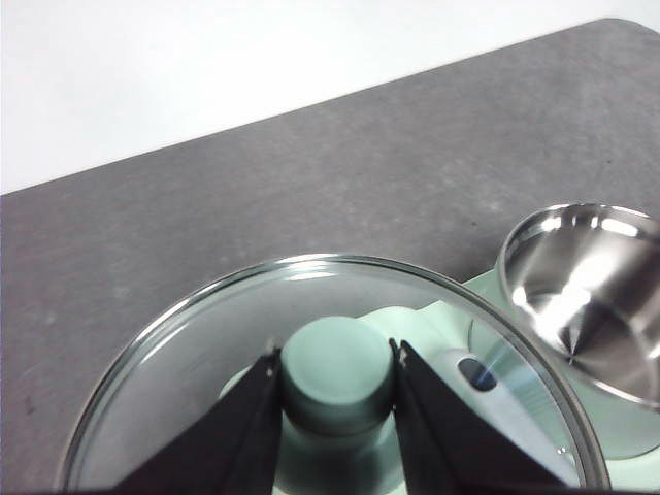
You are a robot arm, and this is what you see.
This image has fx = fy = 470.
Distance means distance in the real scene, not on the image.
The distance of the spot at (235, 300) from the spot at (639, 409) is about 22cm.
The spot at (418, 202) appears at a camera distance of 54cm.
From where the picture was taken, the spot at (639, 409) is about 25cm away.
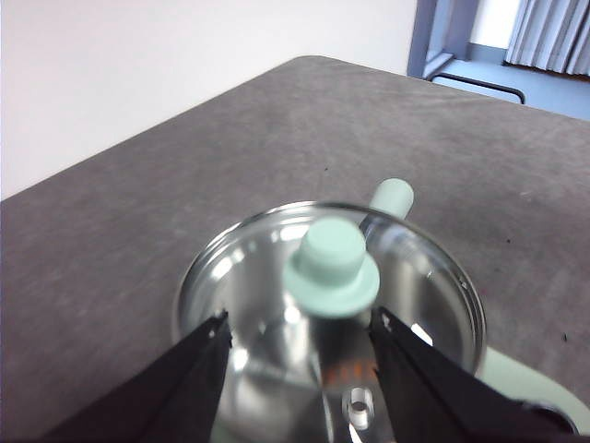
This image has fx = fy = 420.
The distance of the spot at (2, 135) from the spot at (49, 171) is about 8cm.
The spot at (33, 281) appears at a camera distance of 42cm.
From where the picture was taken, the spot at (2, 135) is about 49cm away.
